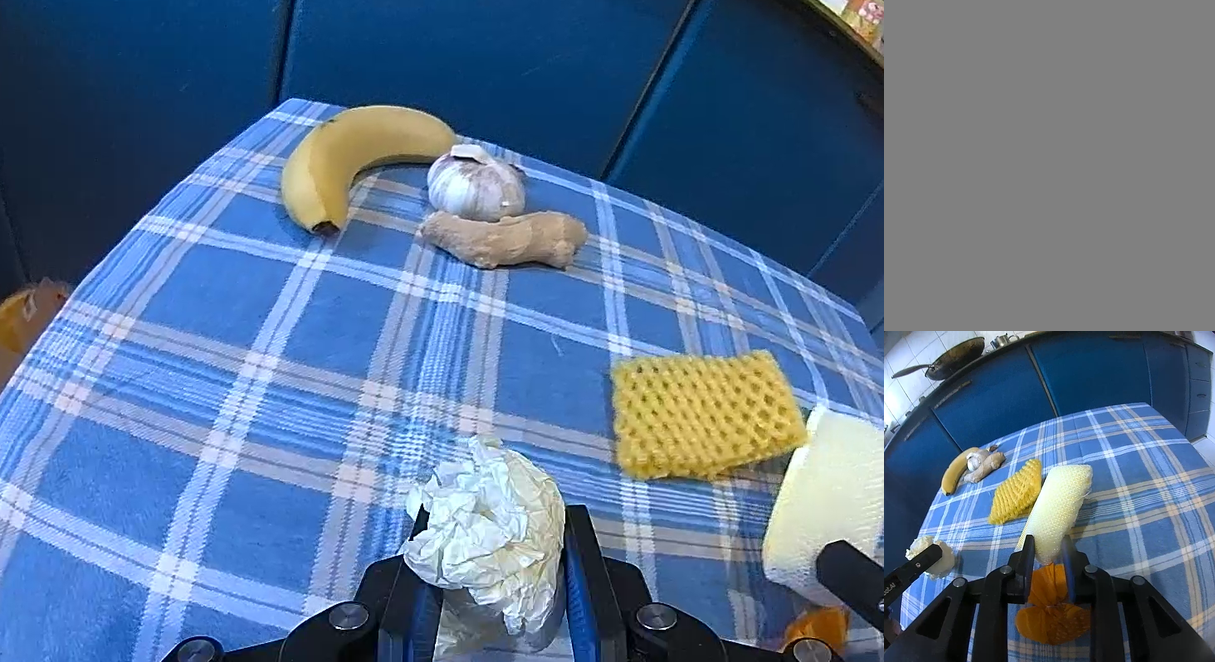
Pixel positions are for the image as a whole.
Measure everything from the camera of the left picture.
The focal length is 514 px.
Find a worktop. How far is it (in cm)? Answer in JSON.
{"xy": [204, 351], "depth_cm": 17.2}
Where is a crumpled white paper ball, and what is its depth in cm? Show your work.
Location: (488, 543)
Edge pixels: (401, 548), (562, 548)
Apparent size = 562 − 401 = 161 px
Actual size ≈ 3.2 cm
Distance = focal length × actual size / apparent size = 514 × 3.2 / 161 = 10.2 cm
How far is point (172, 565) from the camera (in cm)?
12.2
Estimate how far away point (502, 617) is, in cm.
9.4
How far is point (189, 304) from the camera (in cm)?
18.2
